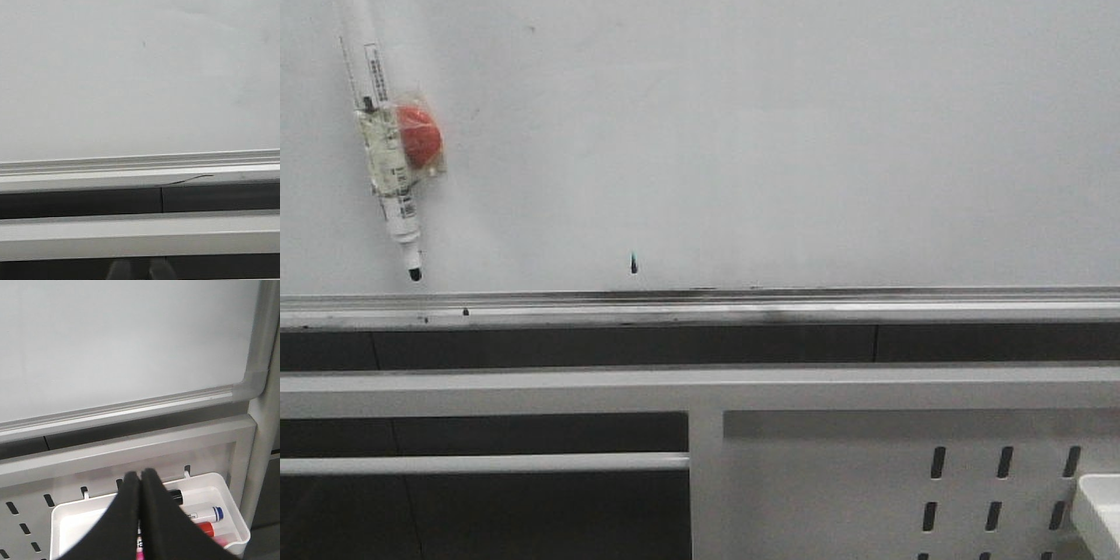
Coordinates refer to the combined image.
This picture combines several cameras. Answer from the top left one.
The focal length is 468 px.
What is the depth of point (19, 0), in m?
0.21
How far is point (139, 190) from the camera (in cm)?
26.7
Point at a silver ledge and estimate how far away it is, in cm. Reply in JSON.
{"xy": [139, 169], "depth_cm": 25.9}
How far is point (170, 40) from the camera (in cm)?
21.6
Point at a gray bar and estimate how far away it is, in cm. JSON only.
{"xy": [139, 235], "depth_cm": 28.4}
